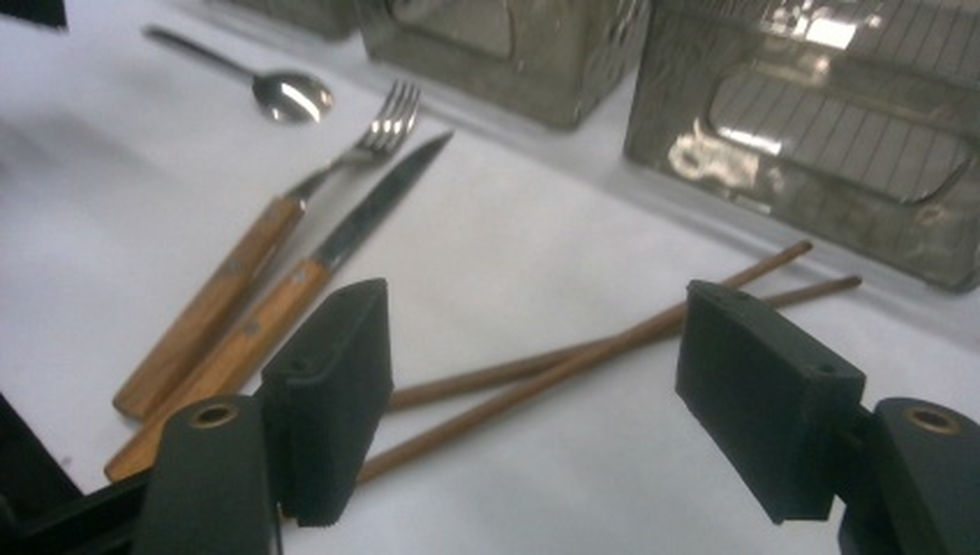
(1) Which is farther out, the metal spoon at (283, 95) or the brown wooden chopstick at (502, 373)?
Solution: the metal spoon
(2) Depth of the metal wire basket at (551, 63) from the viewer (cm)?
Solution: 23.5 cm
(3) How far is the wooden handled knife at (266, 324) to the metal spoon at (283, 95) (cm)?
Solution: 16.6 cm
